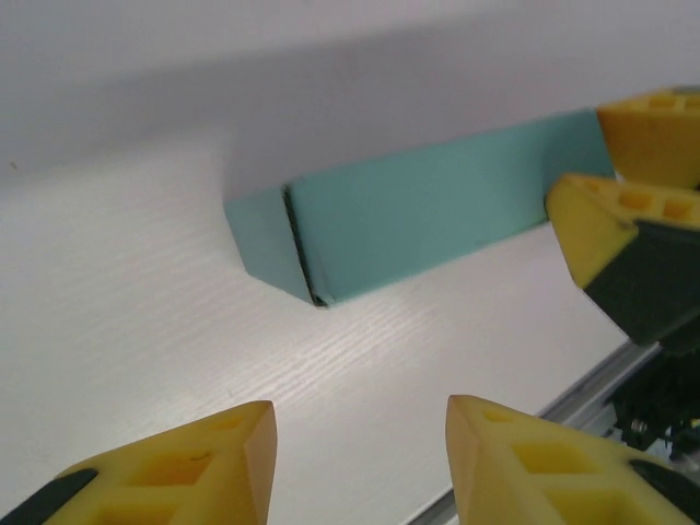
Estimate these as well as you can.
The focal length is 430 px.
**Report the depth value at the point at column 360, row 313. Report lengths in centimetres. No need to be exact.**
26 cm

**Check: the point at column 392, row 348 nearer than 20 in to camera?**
Yes

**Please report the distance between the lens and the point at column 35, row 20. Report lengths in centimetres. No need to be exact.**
18 cm

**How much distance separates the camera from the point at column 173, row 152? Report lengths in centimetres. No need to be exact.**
21 cm

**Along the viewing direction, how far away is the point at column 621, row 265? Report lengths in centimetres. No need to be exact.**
14 cm

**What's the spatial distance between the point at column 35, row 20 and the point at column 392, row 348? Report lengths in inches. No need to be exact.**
10 in

